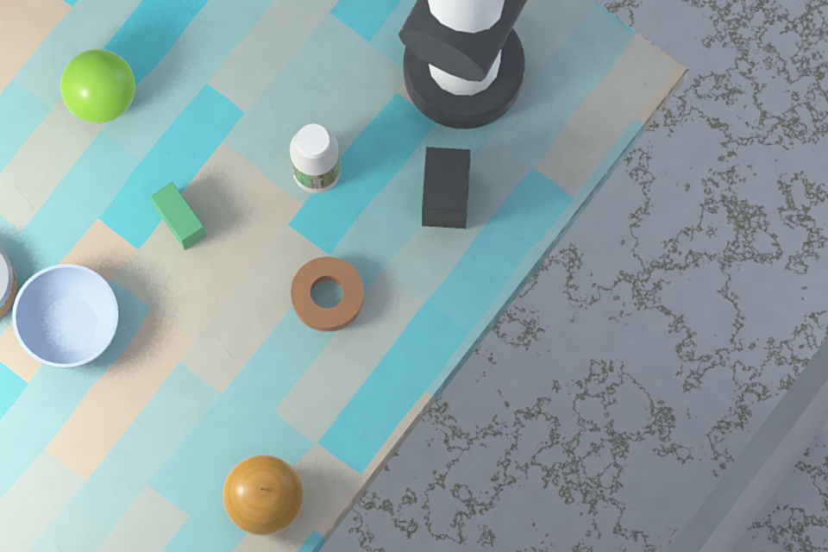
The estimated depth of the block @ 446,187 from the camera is 2.92 m.
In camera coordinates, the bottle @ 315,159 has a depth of 2.90 m.
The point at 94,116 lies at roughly 2.96 m from the camera.
